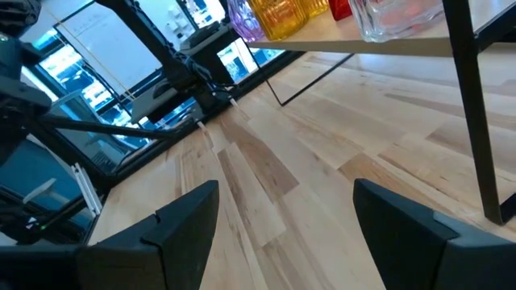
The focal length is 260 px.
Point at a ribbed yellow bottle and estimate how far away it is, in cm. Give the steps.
Position in the image: (282, 15)
Edges: (258, 20), (307, 20)
Size in the image = 307 - 258 = 49 px
Actual size: about 6.1 cm
Depth = focal length * actual size / size in the image = 260 * 6.1 / 49 = 32.4 cm
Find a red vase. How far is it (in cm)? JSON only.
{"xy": [344, 13], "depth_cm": 25.3}
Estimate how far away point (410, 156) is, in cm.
27.5
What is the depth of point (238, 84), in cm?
77.8
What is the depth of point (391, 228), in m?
0.080
